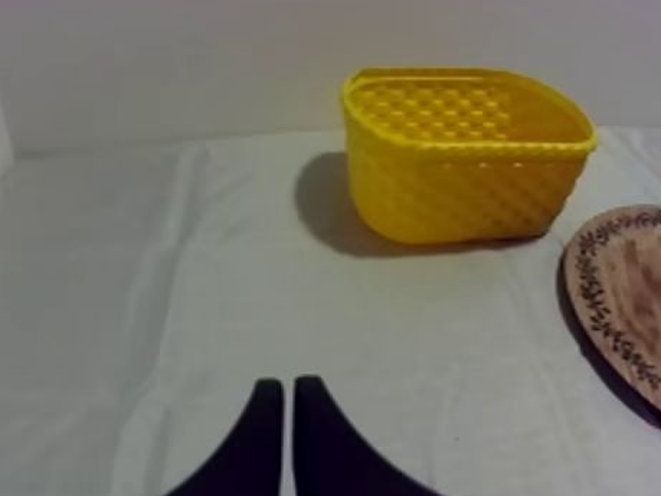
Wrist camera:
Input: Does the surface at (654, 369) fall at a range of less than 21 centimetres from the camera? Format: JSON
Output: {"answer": false}
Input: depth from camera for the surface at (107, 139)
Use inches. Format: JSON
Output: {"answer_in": 27.1}
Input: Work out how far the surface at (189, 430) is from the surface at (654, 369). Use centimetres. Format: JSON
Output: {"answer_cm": 32.9}
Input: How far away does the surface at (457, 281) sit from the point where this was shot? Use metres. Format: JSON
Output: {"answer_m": 0.445}
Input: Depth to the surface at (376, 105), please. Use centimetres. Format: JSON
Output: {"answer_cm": 57.0}
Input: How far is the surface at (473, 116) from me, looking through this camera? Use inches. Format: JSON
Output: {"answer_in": 23.3}
